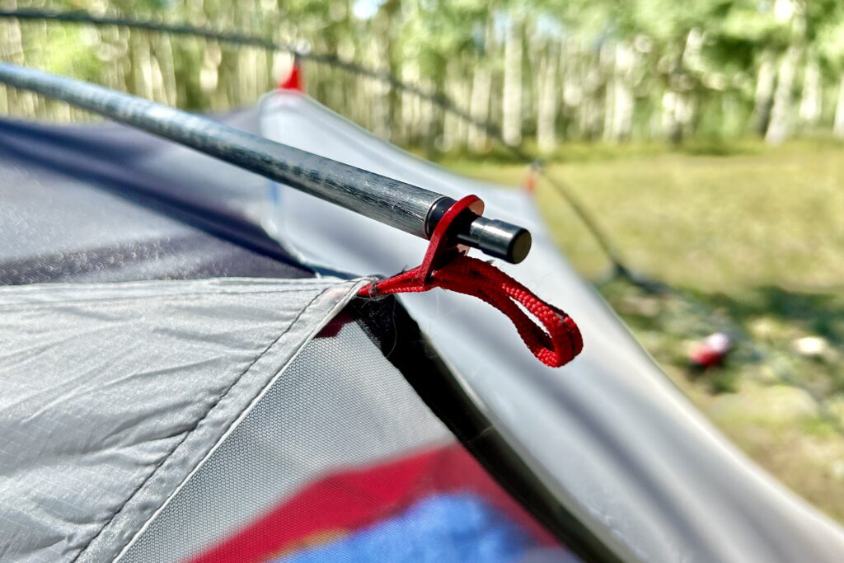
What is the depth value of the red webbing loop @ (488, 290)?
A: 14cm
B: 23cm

B

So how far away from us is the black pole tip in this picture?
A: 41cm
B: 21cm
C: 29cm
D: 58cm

B

